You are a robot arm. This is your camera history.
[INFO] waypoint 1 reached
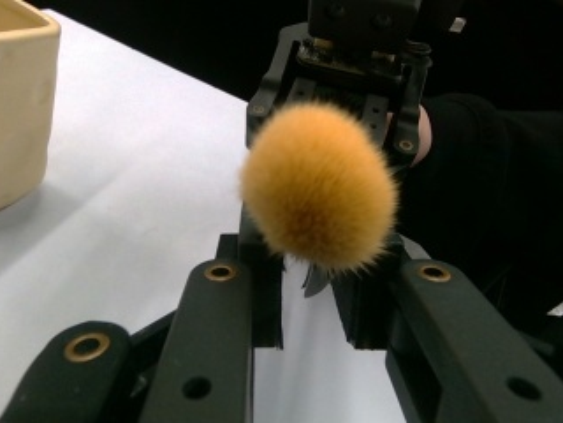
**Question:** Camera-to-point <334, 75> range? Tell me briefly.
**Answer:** It's about 17.1 cm away.

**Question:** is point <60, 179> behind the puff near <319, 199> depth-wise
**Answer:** yes

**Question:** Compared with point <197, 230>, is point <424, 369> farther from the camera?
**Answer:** no

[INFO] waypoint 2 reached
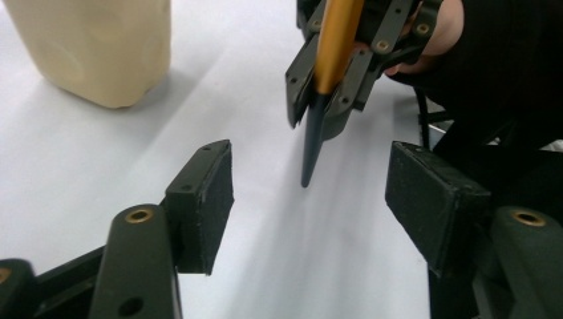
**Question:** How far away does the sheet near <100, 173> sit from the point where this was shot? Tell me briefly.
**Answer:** The depth is 21.1 cm.

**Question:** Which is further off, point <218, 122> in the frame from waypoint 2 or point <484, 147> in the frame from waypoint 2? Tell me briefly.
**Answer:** That's point <484, 147> in the frame from waypoint 2.

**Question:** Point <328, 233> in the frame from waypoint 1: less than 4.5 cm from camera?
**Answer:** no

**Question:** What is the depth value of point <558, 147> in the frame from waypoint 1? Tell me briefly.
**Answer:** Its depth is about 30.0 cm.

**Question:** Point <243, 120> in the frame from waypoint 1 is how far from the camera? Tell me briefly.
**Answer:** Its depth is about 46.8 cm.

